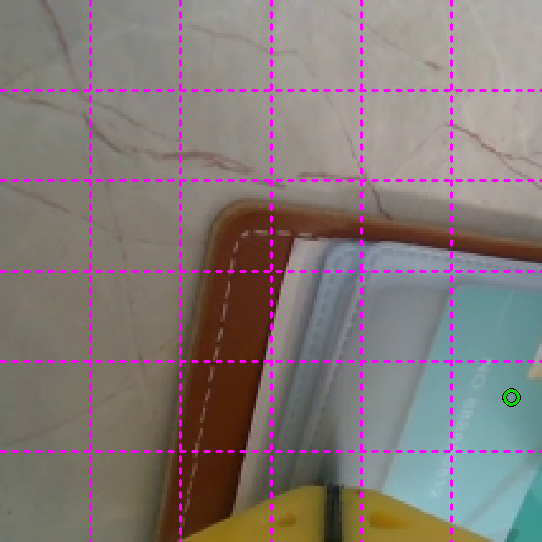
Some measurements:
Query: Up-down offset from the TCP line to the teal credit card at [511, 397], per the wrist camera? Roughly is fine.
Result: 1 cm up
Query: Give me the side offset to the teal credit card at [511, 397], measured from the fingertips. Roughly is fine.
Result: 3 cm to the right
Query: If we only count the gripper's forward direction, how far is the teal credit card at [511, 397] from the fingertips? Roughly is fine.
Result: 2 cm
